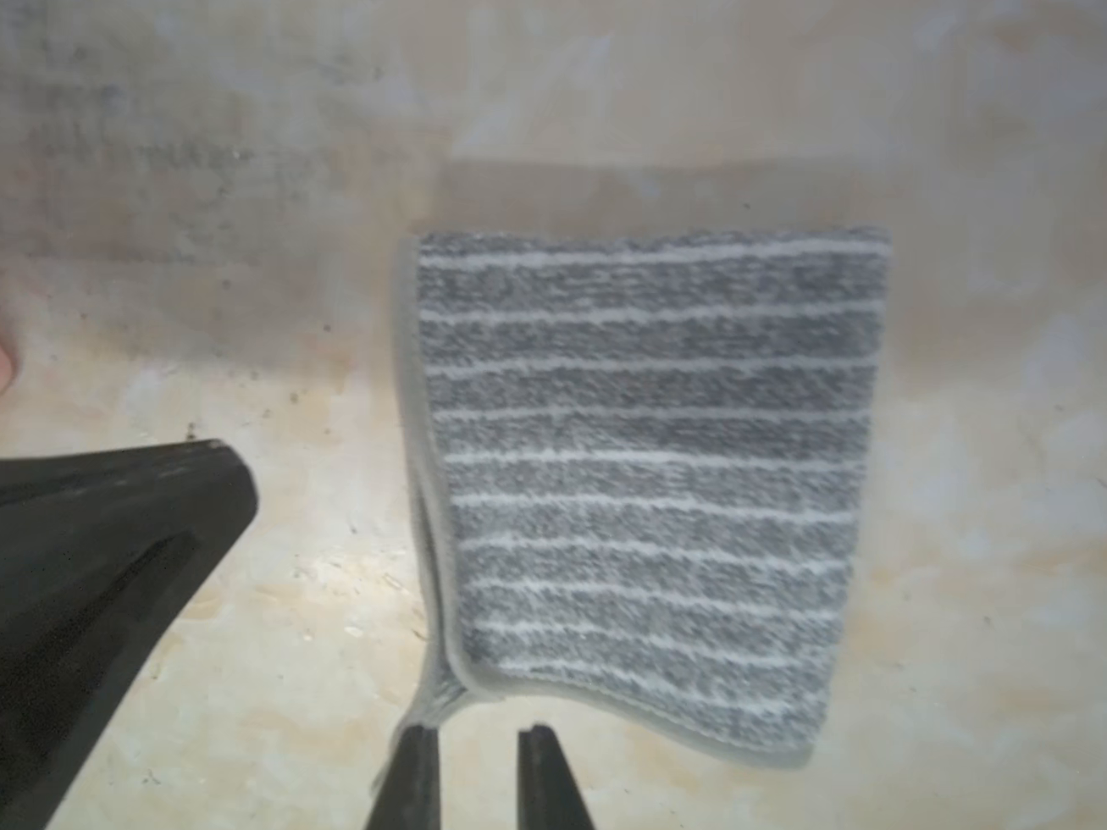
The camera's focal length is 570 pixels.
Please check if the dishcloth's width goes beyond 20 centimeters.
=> No
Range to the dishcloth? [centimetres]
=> 15.5 centimeters
